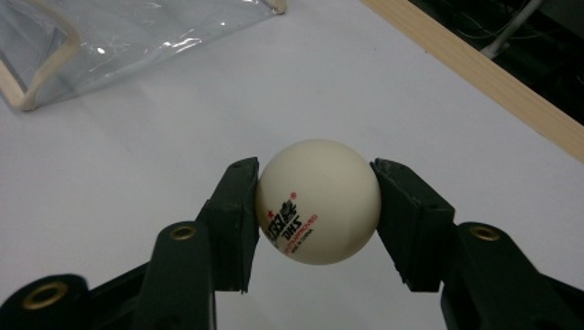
the white ball span across: 0.03 meters
depth to the white ball: 0.07 meters
